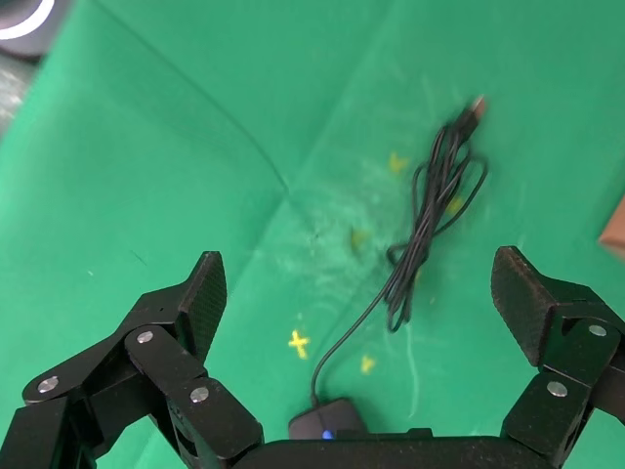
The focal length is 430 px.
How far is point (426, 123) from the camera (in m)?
0.301
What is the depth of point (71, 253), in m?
0.265
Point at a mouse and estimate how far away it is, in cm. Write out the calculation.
Location: (332, 419)
Edge pixels: (288, 428), (358, 414)
Size in the image = √((358 - 288)² + (428 - 414)²) = 71 px
True size ≈ 5.5 cm
Depth = focal length × true size / size in the image = 430 × 5.5 / 71 = 33.3 cm
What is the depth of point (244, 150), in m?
0.277
